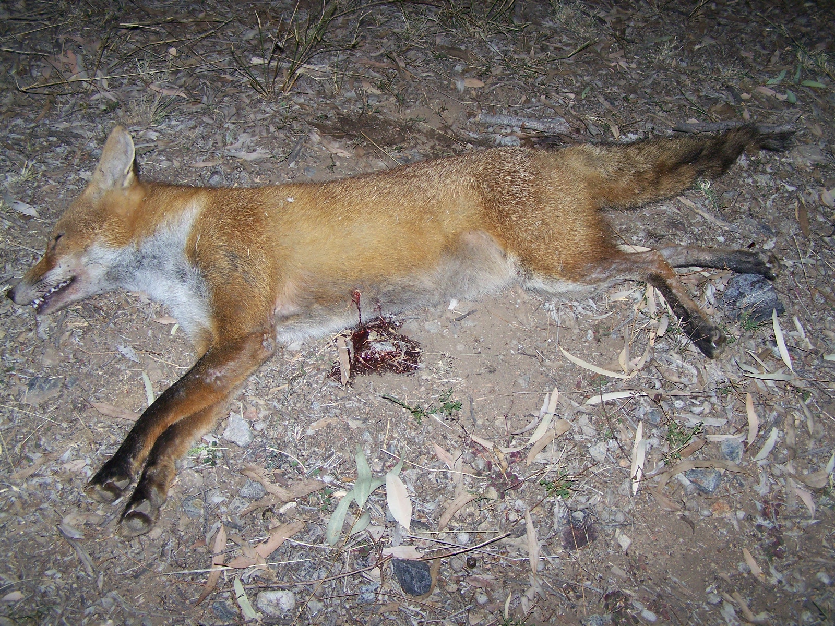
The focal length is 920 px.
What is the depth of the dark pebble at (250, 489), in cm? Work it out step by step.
Opposite edges: (242, 486), (264, 495)
Physical span ≈ 2.5 cm
Span in pixels = sqrt((264 - 242)^2 + (495 - 486)^2) = 24 px
Distance = focal length * physical span / span in pixels = 920 * 2.5 / 24 = 95.8 cm
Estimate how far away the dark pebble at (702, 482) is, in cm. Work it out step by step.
Opposite edges: (684, 475), (721, 475)
Physical span ≈ 4.0 cm
Span in pixels = 721 - 684 = 37 px
Distance = focal length * physical span / span in pixels = 920 * 4.0 / 37 = 99.5 cm
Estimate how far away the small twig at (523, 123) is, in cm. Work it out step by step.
Opposite edges: (476, 118), (569, 125)
Physical span ≈ 13.8 cm
Span in pixels = sqrt((569 - 476)^2 + (125 - 118)^2) = 93 px
Distance = focal length * physical span / span in pixels = 920 * 13.8 / 93 = 136.5 cm
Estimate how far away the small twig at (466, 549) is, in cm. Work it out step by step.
Opposite edges: (424, 559), (510, 533)
Physical span ≈ 9.2 cm
Span in pixels = sqrt((510 - 424)^2 + (559 - 533)^2) = 90 px
Distance = focal length * physical span / span in pixels = 920 * 9.2 / 90 = 94.0 cm
